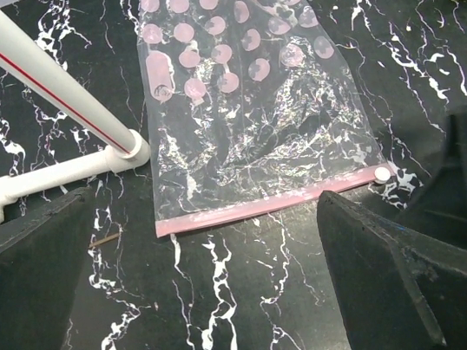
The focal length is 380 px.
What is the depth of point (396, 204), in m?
0.393
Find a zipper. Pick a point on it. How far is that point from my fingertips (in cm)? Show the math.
Where the fingertips would meet: at (204, 199), depth ≈ 14.9 cm
Zipper: at (266, 205), depth ≈ 39.9 cm
Forward = object depth - fingertip depth = 39.9 - 14.9 = 25.0 cm
Right of the fingertips ≈ 6.2 cm
Down from the fingertips ≈ 3.7 cm
Total distance = sqrt(forward^2 + right^2 + down^2) = sqrt(25.0^2 + 6.2^2 + 3.7^2) = 26.0 cm
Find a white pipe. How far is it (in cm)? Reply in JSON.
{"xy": [23, 56], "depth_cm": 22.1}
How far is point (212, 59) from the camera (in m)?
0.464
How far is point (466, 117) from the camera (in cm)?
23.4
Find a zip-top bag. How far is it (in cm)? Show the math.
Location: (249, 116)
Edges: (147, 104), (343, 59)
Size in pixels = sqrt((343 - 147)^2 + (104 - 59)^2) = 201 px
Physical size ≈ 23.9 cm
Depth = focal length * physical size / size in pixels = 380 * 23.9 / 201 = 45.2 cm
